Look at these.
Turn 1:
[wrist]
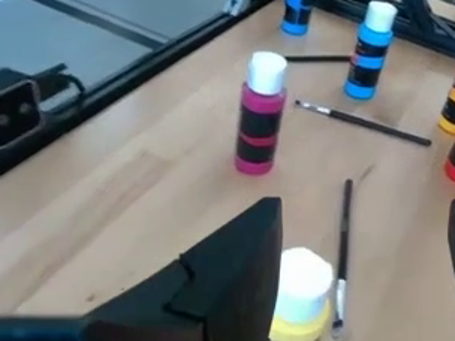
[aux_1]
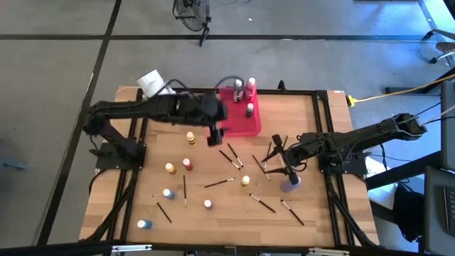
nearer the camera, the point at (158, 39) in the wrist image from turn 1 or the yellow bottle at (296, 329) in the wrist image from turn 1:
the yellow bottle at (296, 329) in the wrist image from turn 1
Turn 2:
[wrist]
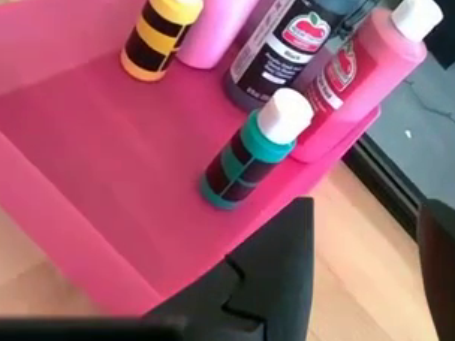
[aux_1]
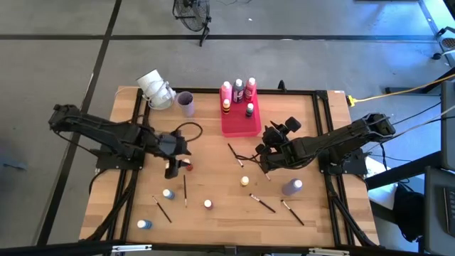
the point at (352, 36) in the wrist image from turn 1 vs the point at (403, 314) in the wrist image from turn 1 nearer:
the point at (403, 314) in the wrist image from turn 1
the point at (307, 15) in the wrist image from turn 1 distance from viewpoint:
57.9 centimeters
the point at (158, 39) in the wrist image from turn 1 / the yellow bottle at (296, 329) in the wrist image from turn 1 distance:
210.5 centimeters
